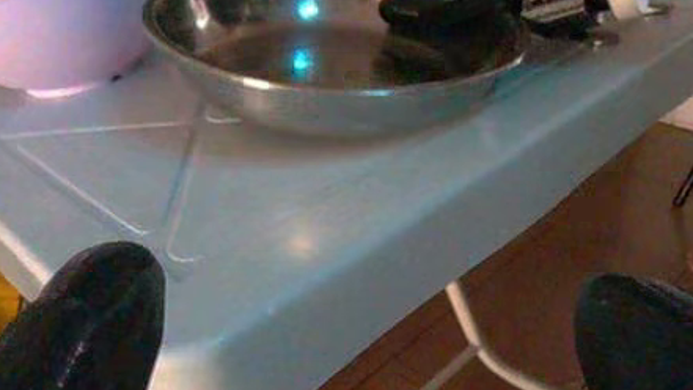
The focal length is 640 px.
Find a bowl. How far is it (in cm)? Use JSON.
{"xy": [285, 43], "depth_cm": 33.5}
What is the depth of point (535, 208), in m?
0.269
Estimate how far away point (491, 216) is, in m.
0.249
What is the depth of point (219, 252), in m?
0.205
